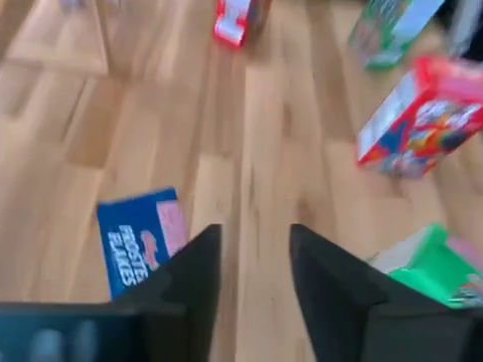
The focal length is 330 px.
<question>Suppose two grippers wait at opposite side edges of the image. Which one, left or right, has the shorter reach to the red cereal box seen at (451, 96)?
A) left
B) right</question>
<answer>B) right</answer>
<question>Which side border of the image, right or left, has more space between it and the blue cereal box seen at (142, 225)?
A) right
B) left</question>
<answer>A) right</answer>
